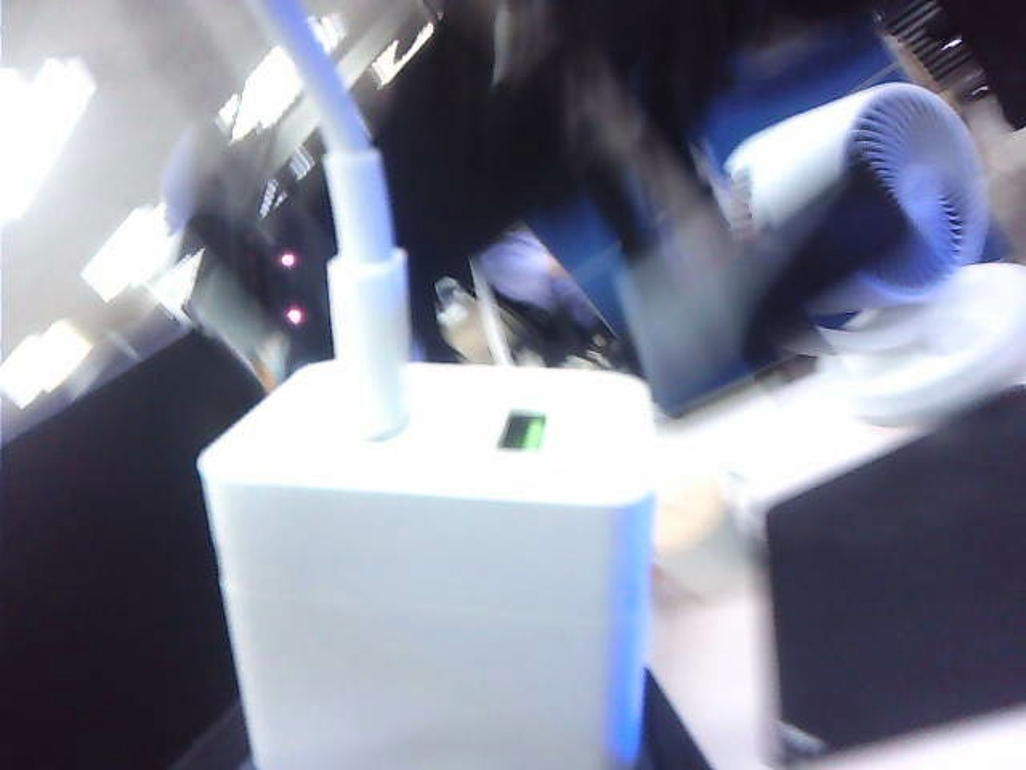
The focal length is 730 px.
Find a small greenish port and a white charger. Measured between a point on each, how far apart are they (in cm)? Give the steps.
Small greenish port: at (521, 430), depth ≈ 7.5 cm
White charger: at (441, 562), depth ≈ 6.8 cm
Offset in the image plane ≈ 1.4 cm
Depth offset = 7.5 − 6.8 = 0.7 cm
Total distance = √(offset in the image plane² + depth offset²) = √(1.4² + 0.7²) = 1.6 cm
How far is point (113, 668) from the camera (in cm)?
37.0
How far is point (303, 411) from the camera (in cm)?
7.8
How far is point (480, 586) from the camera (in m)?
0.07
